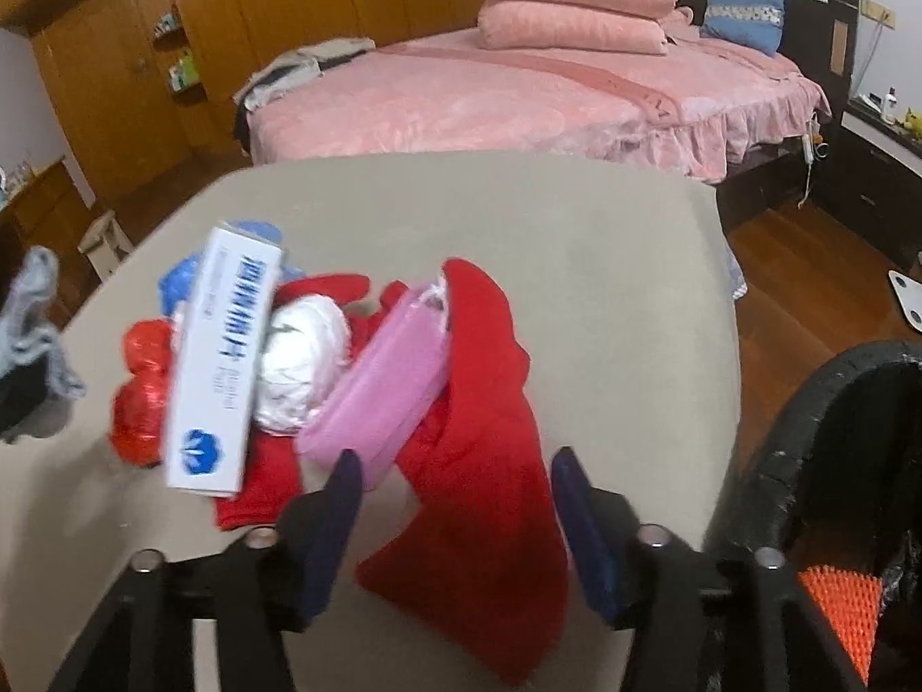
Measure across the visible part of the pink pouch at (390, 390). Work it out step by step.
Real size ≈ 3.4 cm
Edge pixels: (354, 362), (423, 415)
Size in pixels = sqrt((423 - 354)^2 + (415 - 362)^2) = 87 px
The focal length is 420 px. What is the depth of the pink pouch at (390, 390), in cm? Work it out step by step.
Depth = focal length * real size / size in pixels = 420 * 3.4 / 87 = 16.4 cm
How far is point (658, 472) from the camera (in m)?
0.149
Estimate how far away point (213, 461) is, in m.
0.136
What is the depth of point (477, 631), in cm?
11.6
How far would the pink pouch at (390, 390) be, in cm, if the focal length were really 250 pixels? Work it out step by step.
Depth = focal length * real size / size in pixels = 250 * 3.4 / 87 = 9.8 cm
